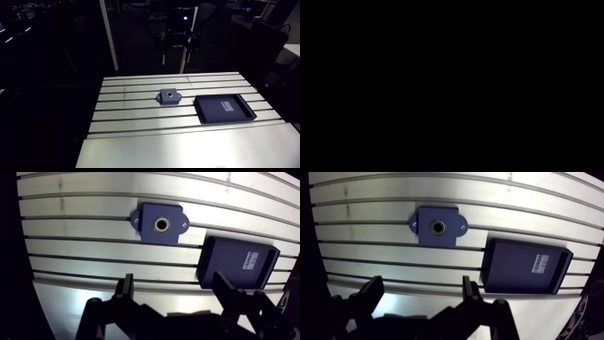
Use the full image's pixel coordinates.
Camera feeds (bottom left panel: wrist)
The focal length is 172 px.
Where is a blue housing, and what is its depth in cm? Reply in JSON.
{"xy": [149, 227], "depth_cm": 32.5}
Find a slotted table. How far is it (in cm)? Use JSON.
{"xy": [80, 246], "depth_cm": 37.0}
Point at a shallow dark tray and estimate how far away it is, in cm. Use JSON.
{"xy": [236, 263], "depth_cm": 38.5}
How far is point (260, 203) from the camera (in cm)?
31.4
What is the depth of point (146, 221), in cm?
31.9
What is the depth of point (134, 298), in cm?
42.9
